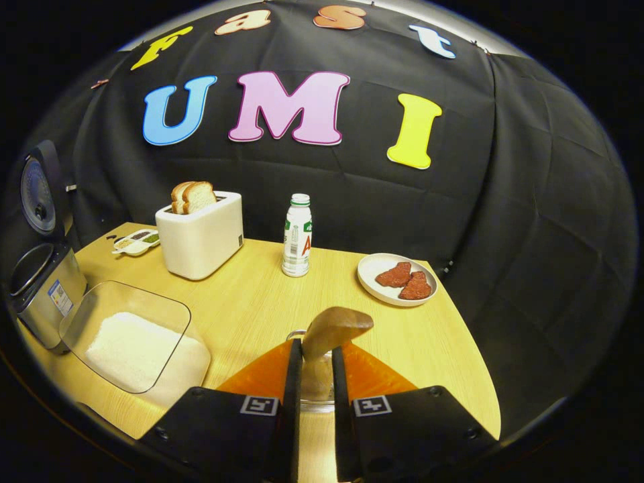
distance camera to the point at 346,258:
24.0 inches
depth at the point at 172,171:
23.2 inches
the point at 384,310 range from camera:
16.0 inches
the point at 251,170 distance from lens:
24.4 inches
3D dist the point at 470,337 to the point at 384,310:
8.3 inches
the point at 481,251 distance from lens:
26.3 inches
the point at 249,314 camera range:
14.4 inches
